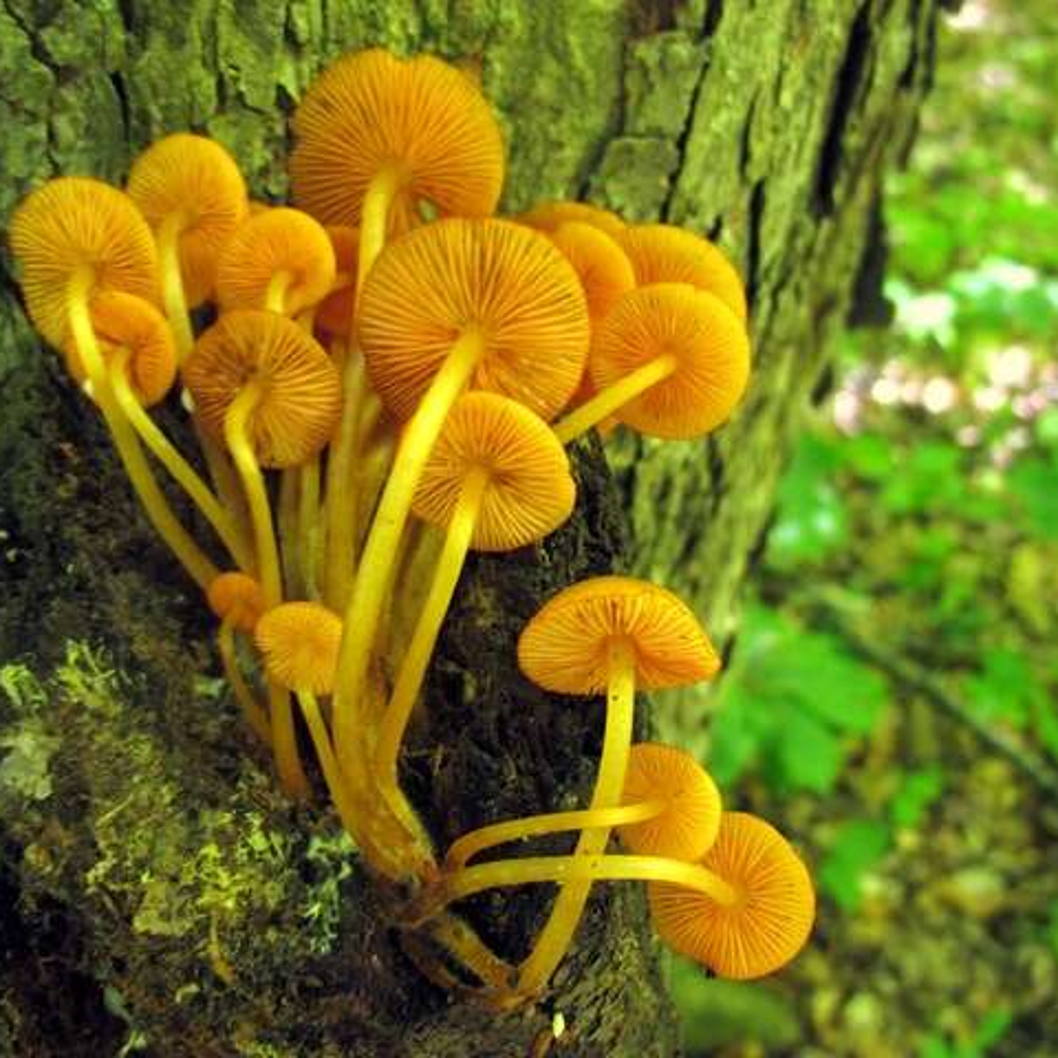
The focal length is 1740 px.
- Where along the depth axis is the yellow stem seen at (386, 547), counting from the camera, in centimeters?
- 16.6 cm
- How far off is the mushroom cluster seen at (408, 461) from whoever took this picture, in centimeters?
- 16.5 cm
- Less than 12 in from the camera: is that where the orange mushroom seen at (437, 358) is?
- Yep
